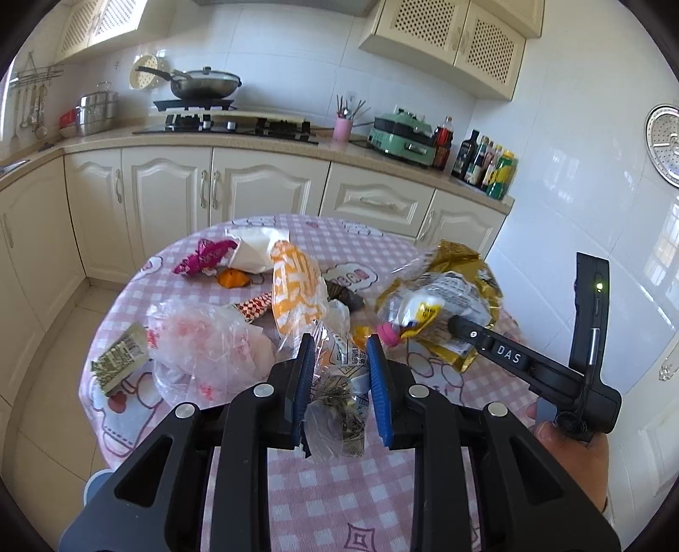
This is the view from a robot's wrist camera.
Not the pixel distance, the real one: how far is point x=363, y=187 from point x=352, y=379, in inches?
33.0
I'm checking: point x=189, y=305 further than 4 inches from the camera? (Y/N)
Y
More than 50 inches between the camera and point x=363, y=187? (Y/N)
N
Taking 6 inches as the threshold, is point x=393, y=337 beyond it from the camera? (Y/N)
Y
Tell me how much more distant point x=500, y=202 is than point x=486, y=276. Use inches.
27.7
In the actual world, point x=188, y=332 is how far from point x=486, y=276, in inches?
10.9
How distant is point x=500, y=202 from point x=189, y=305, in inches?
45.7
